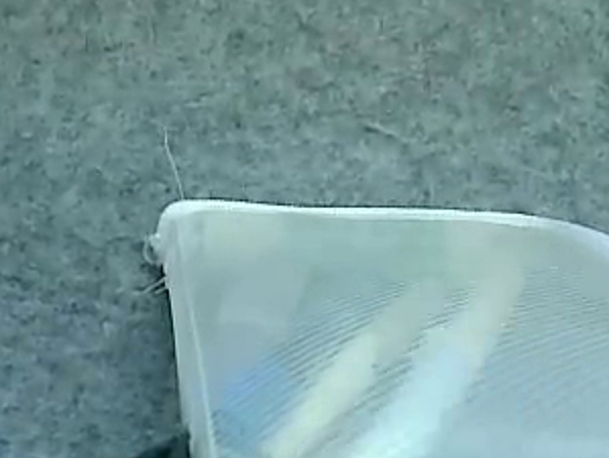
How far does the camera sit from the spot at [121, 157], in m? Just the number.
0.29
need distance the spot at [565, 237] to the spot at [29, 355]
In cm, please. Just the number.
17
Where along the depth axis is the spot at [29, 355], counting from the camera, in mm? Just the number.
271
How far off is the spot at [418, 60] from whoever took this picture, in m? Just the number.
0.30
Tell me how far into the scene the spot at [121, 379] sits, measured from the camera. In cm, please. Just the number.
27
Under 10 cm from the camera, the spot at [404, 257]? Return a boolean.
False
